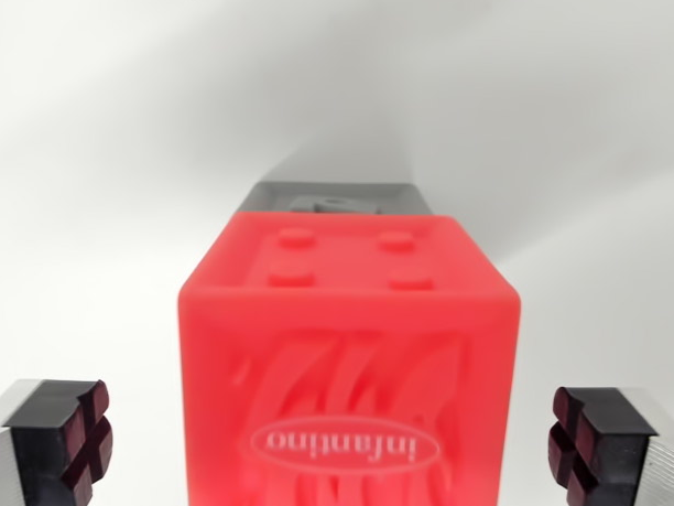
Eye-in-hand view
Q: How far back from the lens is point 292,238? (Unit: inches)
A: 4.7 in
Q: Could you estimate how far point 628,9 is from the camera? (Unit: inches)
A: 6.7 in
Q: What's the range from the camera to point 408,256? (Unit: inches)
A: 4.5 in
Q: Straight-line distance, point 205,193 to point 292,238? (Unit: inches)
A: 3.2 in
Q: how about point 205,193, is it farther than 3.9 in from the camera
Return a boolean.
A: true
